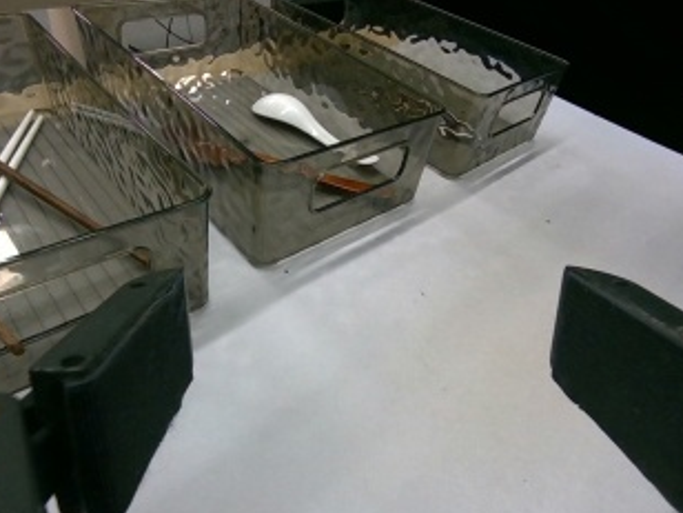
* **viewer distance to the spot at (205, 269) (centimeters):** 25.0
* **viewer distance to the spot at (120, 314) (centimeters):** 7.6
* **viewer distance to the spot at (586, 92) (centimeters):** 72.6
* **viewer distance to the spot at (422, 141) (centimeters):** 33.1
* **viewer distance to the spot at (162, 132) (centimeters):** 32.5
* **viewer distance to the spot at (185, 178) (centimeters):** 23.9
